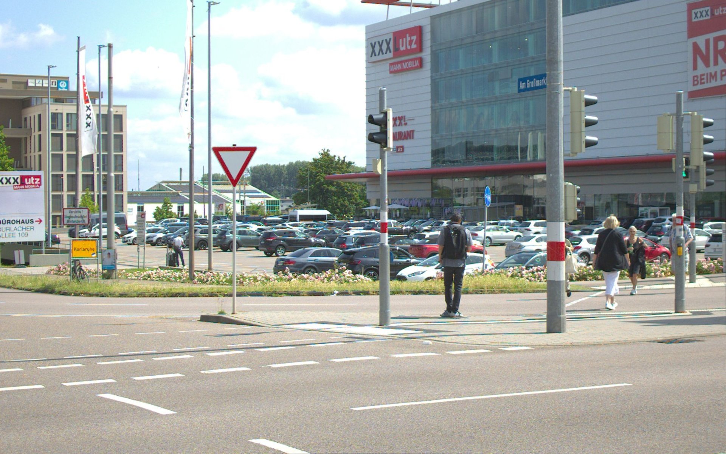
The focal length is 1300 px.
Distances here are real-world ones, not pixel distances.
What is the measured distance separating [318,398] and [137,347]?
261 inches

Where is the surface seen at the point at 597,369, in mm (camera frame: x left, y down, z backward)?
(-2322, 1431, -12697)

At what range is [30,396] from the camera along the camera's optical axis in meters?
11.9

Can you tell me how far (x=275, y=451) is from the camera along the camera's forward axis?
8.53 meters

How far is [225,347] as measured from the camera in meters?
16.4

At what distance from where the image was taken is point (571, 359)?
45.0 ft

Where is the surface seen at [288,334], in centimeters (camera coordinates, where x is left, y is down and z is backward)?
(102, 158, -1838)

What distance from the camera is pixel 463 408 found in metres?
10.2

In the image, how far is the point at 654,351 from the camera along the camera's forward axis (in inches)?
561

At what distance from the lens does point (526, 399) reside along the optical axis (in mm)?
10574

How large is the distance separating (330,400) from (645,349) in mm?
5090

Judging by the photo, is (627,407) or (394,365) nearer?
(627,407)

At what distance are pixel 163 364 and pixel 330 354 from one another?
6.18ft

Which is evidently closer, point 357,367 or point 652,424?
point 652,424

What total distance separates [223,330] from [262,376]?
7.37 meters

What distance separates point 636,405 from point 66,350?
29.7 ft

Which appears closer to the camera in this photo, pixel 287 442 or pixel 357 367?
pixel 287 442

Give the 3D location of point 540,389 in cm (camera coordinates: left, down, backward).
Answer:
(-156, 145, -1126)

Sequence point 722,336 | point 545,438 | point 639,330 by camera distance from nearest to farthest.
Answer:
point 545,438 < point 722,336 < point 639,330

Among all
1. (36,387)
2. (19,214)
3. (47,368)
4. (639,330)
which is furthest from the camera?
(19,214)

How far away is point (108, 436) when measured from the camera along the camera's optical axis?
9.39m

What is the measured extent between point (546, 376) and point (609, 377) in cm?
58

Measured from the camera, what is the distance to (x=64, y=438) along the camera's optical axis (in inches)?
372
